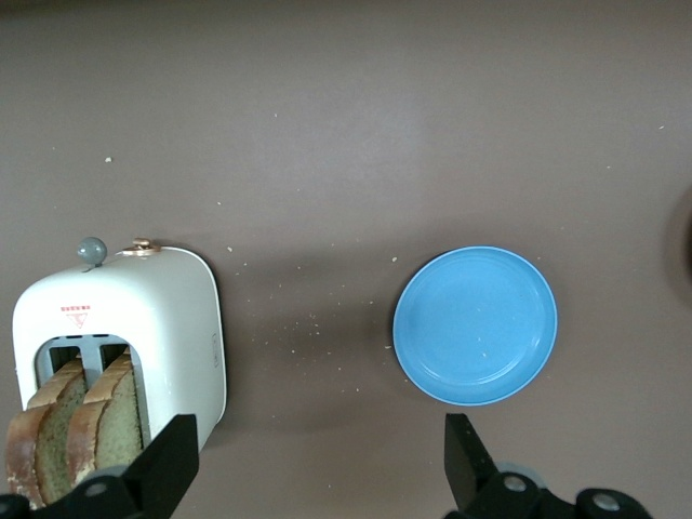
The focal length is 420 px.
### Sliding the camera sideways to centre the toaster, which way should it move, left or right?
Left.

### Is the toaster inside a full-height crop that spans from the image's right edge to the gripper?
No.

